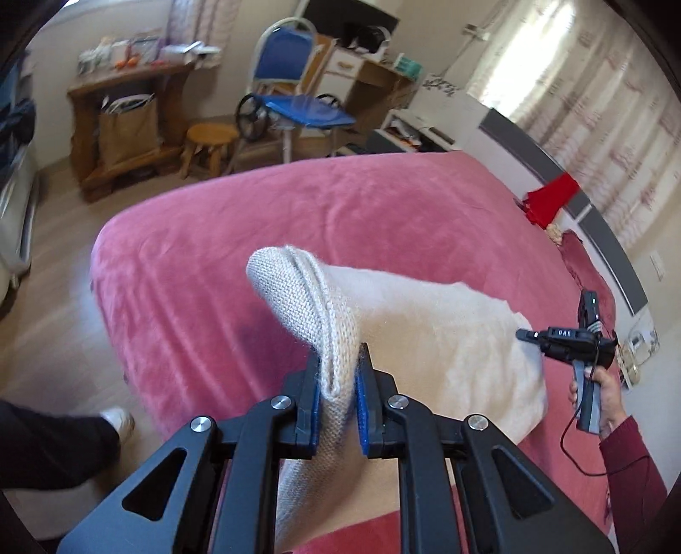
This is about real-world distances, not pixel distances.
Please estimate how far point 149,297 lies from point 464,162. Tell me briefly.
Somewhere around 143.7 centimetres.
What is the depth value of point 428,163? Tell me briefly.
Roughly 79.3 centimetres.
Give the depth of point 507,232 relative to the camera. Tell me briefly.
About 68.7 centimetres.
I'm trying to figure out if point 412,140 or point 464,162 is closer to the camera. Which? Tell me briefly.
Point 464,162.
what is distance between point 412,140 and point 405,248
Tell me briefly.
Looks like 149.7 centimetres.
Estimate the true distance between point 507,232 and point 532,150. Answer in a sentence.
That's roughly 108.8 centimetres.
What is the distance between the camera and point 532,150? Tell me briefly.
114.2 centimetres or so.
How far away from the viewer does point 149,297 sit? Answer in a sentence.
Its depth is about 22.1 centimetres.
